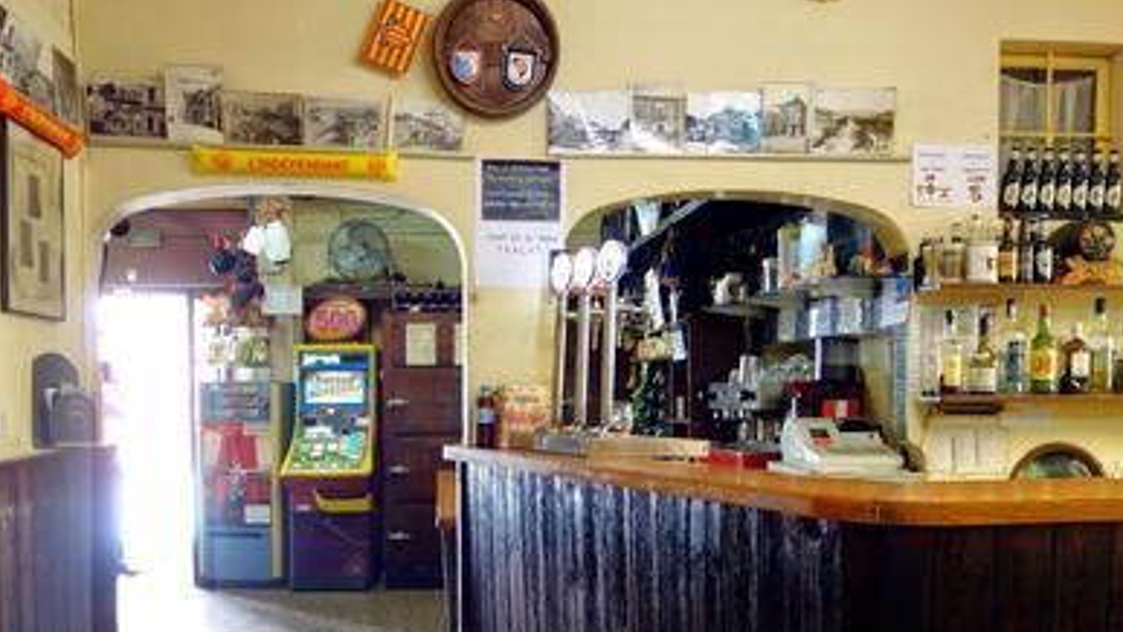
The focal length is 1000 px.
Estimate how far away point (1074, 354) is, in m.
3.887
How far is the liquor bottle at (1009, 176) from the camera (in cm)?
396.3
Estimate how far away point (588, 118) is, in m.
3.539
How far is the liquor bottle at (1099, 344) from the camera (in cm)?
402.0
